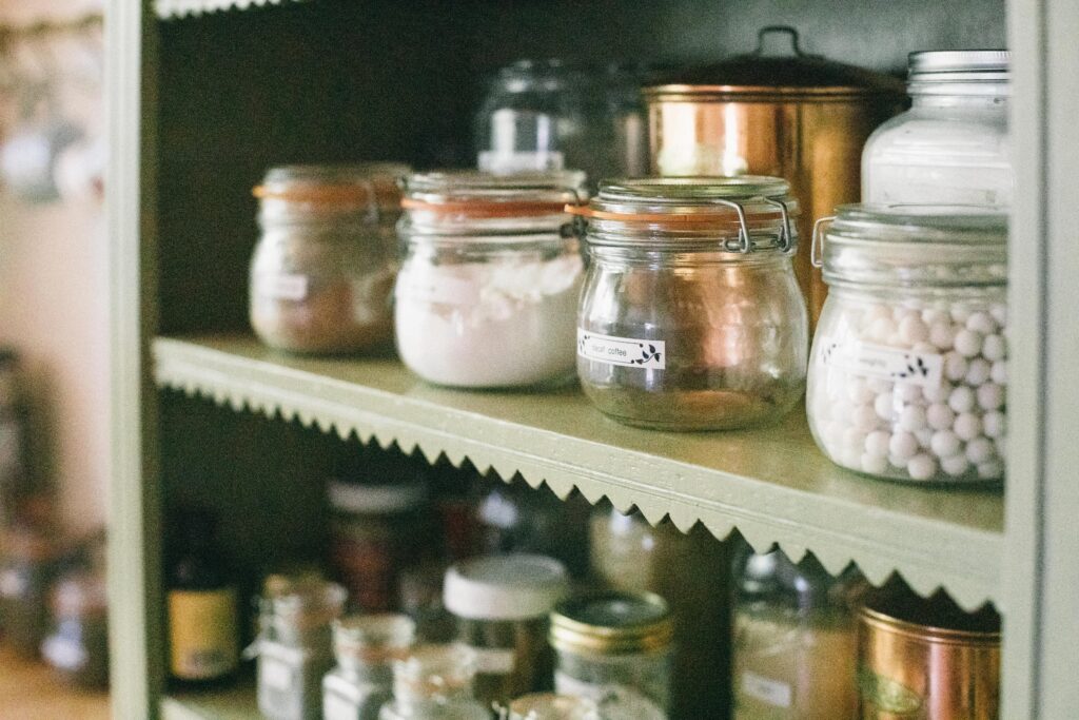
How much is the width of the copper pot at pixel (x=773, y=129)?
Close to 17.3 centimetres.
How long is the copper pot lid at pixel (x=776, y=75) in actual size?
15.2 centimetres.
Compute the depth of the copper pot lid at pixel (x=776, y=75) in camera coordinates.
About 114.7 centimetres.
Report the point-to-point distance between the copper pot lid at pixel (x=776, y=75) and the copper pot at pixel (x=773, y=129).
Somewhere around 3.2 centimetres.
